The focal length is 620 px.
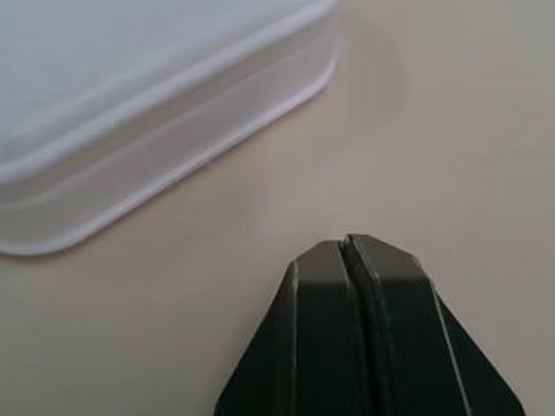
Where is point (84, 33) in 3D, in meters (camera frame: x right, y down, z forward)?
(-0.028, -0.026, 0.093)

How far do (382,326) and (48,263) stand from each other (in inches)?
2.47

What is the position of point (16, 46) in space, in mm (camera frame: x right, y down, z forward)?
(-38, -23, 91)

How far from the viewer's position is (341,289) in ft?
0.234

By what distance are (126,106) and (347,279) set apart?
0.041 m

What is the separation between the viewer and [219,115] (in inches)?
4.15

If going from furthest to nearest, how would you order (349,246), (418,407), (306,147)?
(306,147), (349,246), (418,407)

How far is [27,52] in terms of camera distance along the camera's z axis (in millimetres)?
91

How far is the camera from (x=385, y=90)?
12.6 cm

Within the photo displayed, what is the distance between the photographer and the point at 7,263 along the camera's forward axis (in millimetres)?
104

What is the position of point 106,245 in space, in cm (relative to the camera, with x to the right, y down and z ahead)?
(-2.9, 0.6, 10.6)

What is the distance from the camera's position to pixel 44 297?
0.102 m

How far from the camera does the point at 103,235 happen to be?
10.7 centimetres

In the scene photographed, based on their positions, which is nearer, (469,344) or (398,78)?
(469,344)

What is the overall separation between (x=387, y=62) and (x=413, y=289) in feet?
0.237

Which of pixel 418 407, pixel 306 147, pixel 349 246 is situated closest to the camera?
pixel 418 407

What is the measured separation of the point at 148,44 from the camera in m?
0.092

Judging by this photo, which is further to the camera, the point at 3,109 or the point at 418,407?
the point at 3,109

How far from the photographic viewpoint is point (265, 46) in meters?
0.098

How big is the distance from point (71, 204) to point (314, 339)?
0.161 feet

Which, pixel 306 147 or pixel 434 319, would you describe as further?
pixel 306 147

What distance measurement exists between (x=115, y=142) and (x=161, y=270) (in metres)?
0.024
